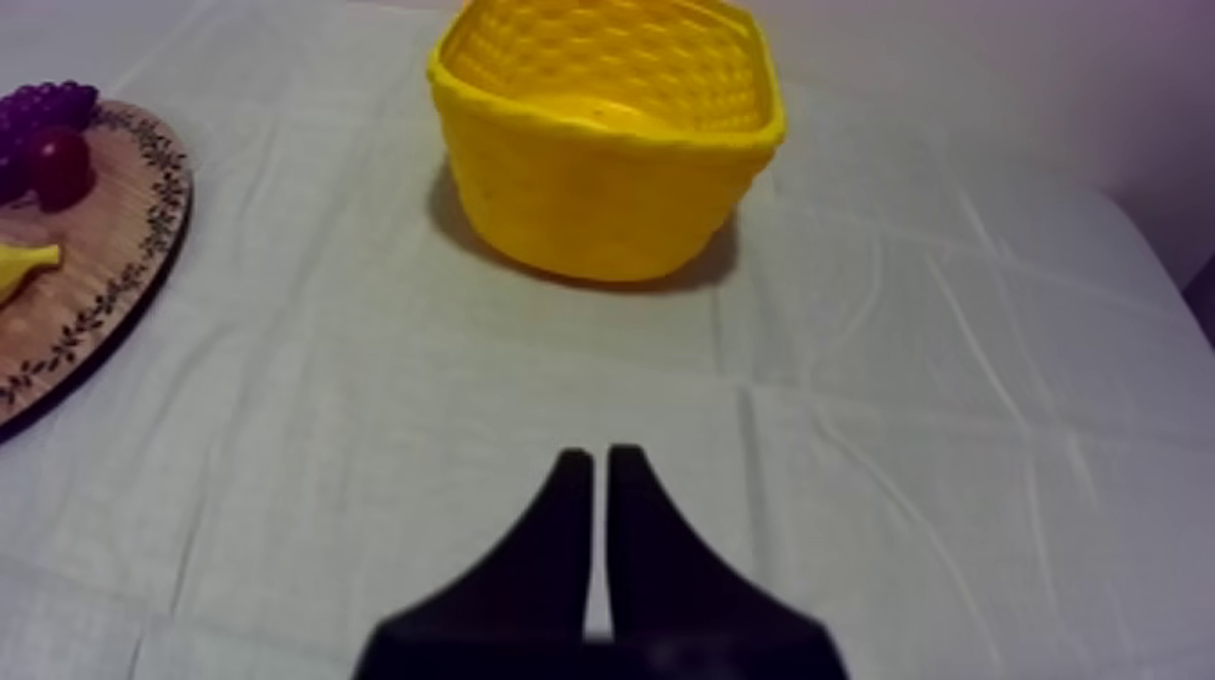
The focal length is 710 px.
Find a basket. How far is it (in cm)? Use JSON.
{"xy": [608, 134], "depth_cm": 28.8}
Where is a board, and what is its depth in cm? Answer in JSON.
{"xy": [102, 272], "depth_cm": 29.3}
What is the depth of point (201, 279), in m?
0.32
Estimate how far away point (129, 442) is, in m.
0.25
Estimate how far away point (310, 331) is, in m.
0.31
